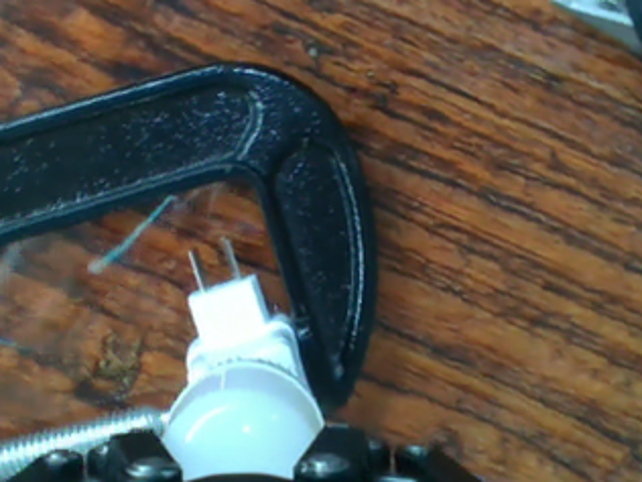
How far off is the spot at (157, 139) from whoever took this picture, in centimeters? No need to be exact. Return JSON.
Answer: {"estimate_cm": 34}
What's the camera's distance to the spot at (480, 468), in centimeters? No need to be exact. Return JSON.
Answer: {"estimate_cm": 38}
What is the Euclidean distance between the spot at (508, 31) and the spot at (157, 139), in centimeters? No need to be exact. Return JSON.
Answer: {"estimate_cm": 14}
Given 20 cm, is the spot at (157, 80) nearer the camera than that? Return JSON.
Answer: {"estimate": false}
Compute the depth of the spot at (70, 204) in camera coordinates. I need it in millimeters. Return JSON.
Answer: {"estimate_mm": 340}
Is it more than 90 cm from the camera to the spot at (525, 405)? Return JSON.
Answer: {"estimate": false}
